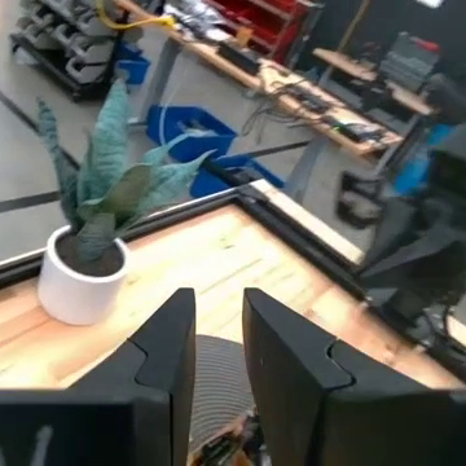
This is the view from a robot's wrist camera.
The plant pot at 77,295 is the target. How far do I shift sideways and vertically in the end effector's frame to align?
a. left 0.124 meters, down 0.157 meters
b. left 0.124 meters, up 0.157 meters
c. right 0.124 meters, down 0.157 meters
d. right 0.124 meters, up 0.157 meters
a
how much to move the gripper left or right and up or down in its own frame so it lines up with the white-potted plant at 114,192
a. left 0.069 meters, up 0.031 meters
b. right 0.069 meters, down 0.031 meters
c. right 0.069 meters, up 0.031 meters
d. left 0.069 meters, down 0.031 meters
d
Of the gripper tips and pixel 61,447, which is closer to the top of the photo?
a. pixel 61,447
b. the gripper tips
b
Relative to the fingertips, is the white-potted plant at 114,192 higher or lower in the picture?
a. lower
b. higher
b
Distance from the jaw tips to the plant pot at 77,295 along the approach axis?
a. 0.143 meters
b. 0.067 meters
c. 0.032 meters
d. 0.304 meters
d
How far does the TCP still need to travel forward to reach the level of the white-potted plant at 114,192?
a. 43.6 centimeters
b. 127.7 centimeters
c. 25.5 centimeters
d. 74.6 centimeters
c
